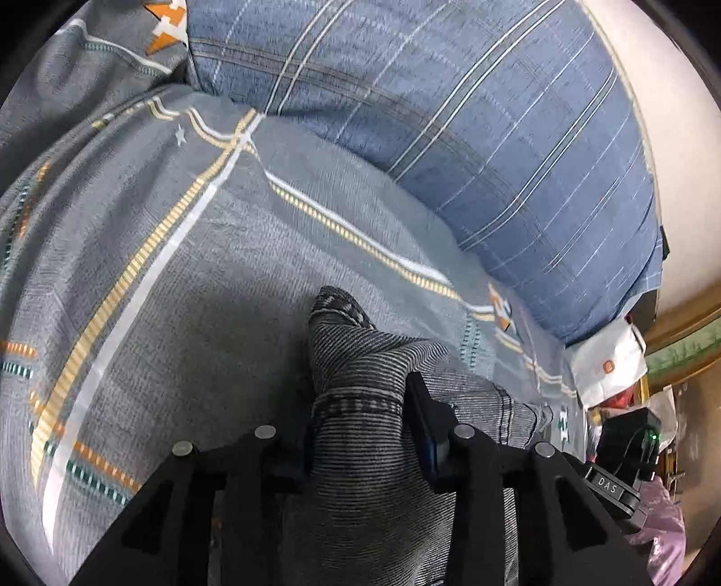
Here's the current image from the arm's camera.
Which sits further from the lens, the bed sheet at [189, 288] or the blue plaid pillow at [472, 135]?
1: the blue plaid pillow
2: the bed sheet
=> 1
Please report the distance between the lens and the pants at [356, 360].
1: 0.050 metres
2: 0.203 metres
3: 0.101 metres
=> 3
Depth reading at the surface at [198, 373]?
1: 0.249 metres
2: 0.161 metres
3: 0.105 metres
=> 3
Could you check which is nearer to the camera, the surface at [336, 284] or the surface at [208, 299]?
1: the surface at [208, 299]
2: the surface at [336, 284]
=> 1
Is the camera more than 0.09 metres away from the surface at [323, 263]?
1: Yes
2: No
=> 1
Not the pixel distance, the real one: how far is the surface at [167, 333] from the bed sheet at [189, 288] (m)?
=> 0.026 metres
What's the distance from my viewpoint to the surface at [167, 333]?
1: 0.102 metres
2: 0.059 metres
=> 1
